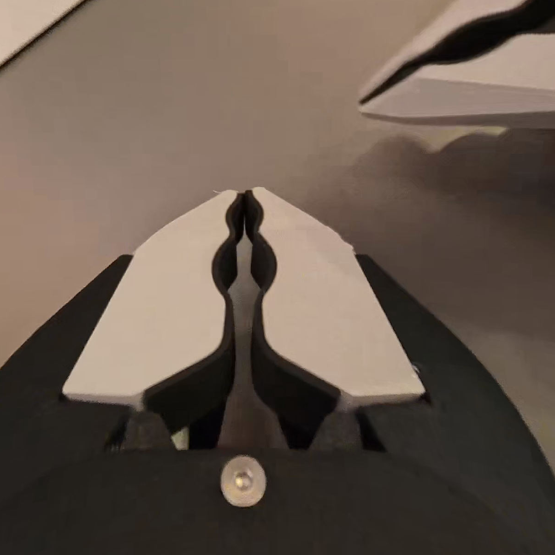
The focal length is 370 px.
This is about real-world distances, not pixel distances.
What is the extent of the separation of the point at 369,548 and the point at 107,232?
15.1cm

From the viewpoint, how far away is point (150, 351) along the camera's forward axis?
0.233 ft

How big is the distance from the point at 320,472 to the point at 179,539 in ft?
0.063

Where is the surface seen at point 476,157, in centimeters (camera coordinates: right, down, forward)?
(9.0, -5.8, 17.4)

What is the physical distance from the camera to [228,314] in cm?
8.0

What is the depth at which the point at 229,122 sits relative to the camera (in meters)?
0.169

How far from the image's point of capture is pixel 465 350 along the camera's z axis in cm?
7.7

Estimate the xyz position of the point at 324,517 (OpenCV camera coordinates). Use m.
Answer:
(0.005, 0.028, 0.051)

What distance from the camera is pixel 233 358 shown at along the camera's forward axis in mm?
79

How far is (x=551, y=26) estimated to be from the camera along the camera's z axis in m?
0.113

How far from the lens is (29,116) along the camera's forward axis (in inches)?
6.41

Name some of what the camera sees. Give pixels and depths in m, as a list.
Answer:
- grey table (138, 116): 0.166 m

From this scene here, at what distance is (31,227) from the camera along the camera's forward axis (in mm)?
158

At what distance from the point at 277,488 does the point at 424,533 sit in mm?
18
